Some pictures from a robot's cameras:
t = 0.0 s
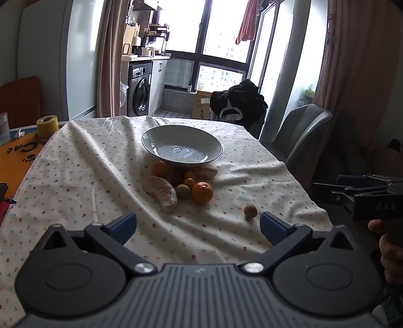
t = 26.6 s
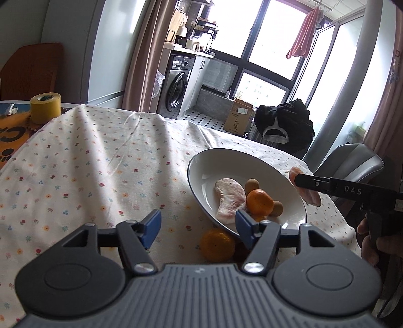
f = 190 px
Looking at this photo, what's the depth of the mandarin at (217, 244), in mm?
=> Approx. 189 millimetres.
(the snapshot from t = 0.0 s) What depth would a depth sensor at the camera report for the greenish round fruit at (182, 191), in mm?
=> Approx. 355 millimetres.
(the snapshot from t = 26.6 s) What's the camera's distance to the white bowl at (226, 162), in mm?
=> Approx. 340 millimetres.
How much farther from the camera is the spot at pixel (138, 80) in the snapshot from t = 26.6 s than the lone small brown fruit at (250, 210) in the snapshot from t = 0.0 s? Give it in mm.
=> 710 millimetres.
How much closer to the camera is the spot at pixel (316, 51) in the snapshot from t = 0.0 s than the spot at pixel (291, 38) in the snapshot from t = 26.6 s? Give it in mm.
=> 930 millimetres.
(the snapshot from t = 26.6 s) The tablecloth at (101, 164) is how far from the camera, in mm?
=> Approx. 254 millimetres.
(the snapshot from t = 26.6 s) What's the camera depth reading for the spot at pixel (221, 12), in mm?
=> Approx. 2104 millimetres.
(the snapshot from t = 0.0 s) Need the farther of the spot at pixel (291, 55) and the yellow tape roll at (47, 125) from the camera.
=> The spot at pixel (291, 55).
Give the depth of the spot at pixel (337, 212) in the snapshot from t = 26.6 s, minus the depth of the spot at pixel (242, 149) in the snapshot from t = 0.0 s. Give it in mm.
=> -215 millimetres.
